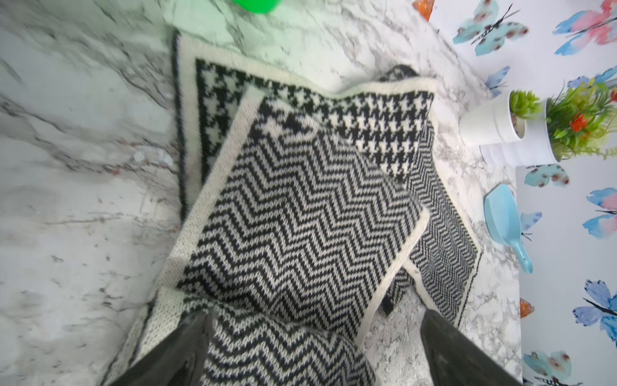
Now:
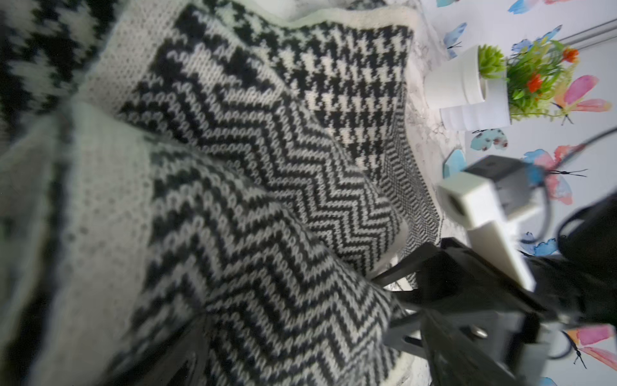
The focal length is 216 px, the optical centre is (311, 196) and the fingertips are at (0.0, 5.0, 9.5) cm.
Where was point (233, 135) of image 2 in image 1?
[290, 162]
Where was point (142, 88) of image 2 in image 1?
[244, 146]
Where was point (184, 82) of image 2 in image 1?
[263, 138]
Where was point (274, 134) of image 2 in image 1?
[314, 157]
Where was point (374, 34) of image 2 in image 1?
[400, 97]
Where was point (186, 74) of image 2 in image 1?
[264, 134]
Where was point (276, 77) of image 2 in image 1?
[315, 124]
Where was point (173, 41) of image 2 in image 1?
[257, 120]
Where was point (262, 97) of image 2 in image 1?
[305, 137]
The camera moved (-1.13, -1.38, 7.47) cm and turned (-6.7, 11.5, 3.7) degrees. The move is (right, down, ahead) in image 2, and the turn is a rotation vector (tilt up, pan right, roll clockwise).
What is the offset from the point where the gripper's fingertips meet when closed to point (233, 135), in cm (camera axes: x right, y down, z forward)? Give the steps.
In image 1: (290, 162)
Lens distortion: small
With the camera's turn undone = (290, 162) rotated by (6.7, -11.5, -3.7) degrees = (240, 136)
Disparity in x = 240 - 233 = 7 px, too small to triangulate
Estimated depth ≈ 13.1 cm
Right of the camera ≈ -4.7 cm
Down from the camera ≈ -3.4 cm
Offset = (right, down, depth) - fingertips = (-4.7, -3.4, 13.1) - (0.0, 5.0, 9.5) = (-4.7, -8.4, 3.6) cm
Would closing now pinch that exact spot? no
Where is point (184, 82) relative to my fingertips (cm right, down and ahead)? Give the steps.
In image 1: (263, 138)
Lens distortion: small
With the camera's turn undone = (263, 138) rotated by (6.7, -11.5, -3.7) degrees = (207, 110)
Disparity in y = 110 - 82 = 28 px
Pixels from centre = 110 - 196 = -86 px
Depth = (focal length · move down - pixels from centre · move ahead) / disparity = (216 · (-1.38) - (-86) · 7.47) / 28 = (-298.08 - (-642.42)) / 28 = 344.34 / 28 = 12.3 cm
Right of the camera ≈ -7.2 cm
Down from the camera ≈ -6.1 cm
Offset = (right, down, depth) - fingertips = (-7.2, -6.1, 12.3) - (0.0, 5.0, 9.5) = (-7.2, -11.1, 2.8) cm
Would closing now pinch that exact spot? no
